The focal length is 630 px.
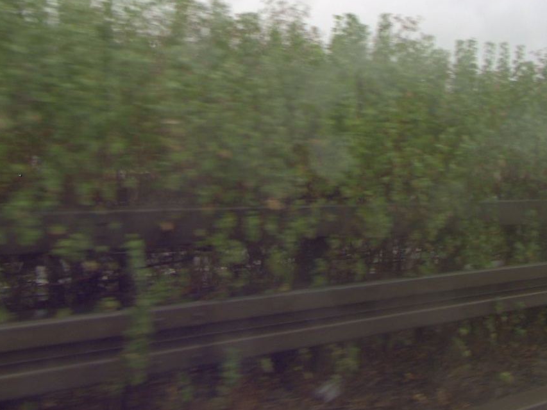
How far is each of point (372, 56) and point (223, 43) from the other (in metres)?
1.06

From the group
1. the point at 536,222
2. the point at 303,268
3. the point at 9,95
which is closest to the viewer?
the point at 9,95

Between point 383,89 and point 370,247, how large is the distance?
35.5 inches

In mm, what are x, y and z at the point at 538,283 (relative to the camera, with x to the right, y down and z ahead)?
(1892, 532, 4937)

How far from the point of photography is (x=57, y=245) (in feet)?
8.16

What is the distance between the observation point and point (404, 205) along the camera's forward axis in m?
3.89

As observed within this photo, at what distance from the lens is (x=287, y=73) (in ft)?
11.1

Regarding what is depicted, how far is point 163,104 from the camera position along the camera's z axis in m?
2.73

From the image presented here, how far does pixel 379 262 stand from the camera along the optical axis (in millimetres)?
4151

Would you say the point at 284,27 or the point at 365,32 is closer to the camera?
the point at 284,27

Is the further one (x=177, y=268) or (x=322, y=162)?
(x=322, y=162)

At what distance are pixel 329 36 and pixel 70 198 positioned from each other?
191cm

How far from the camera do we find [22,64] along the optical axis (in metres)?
2.43

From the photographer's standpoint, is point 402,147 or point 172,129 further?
point 402,147

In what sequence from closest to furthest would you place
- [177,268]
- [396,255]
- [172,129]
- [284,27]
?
[172,129] → [177,268] → [284,27] → [396,255]

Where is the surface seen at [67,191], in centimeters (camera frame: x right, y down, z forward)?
(-93, -5, 274)

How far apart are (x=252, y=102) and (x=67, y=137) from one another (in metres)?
0.93

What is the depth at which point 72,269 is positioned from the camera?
113 inches

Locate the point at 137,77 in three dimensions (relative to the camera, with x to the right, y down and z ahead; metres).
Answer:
(-0.60, -0.54, 2.69)

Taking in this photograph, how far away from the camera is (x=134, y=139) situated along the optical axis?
2.76 meters

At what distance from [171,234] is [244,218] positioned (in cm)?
39

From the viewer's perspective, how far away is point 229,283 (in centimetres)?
313

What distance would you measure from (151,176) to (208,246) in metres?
0.55
